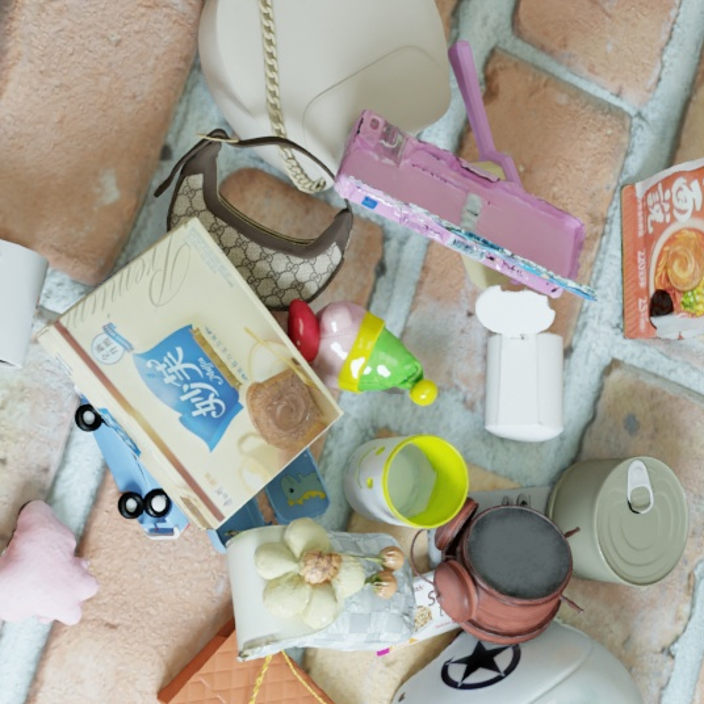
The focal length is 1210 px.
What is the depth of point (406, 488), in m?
1.05
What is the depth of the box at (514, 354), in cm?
113.0
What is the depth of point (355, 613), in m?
0.98
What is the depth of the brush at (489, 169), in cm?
112.8
